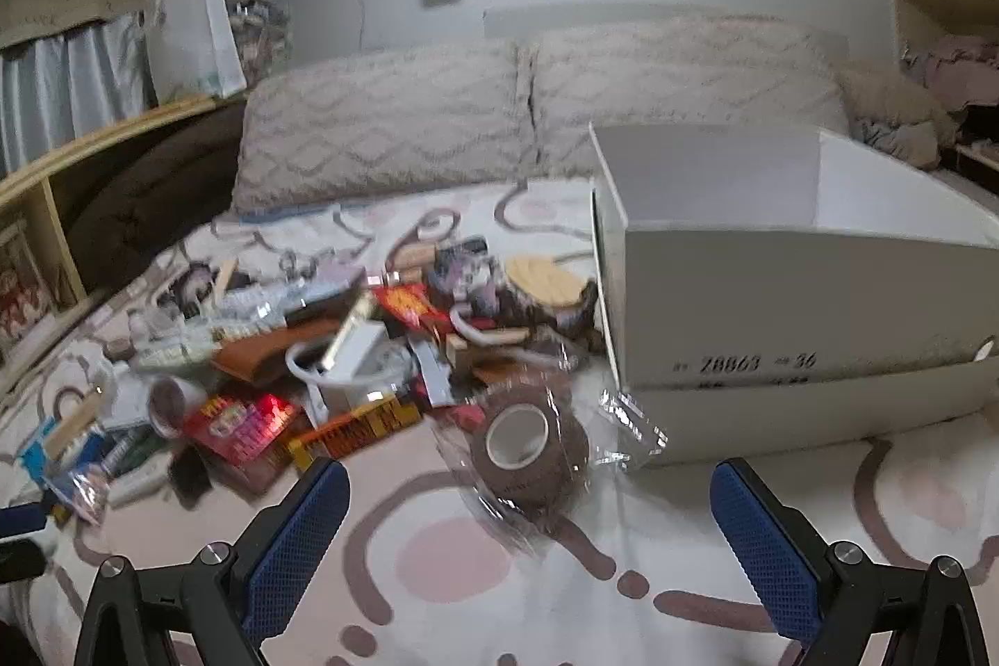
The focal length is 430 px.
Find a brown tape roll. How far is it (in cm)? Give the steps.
Location: (529, 450)
Edge pixels: (490, 489), (564, 409)
Apparent size = sqrt((564 - 490)^2 + (489 - 409)^2) = 109 px
Real size ≈ 4.4 cm
Depth = focal length * real size / apparent size = 430 * 4.4 / 109 = 17.4 cm
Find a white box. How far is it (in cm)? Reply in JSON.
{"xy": [777, 253], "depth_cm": 12.9}
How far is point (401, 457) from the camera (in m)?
0.21
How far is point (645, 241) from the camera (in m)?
0.13
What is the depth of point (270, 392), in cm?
23.9
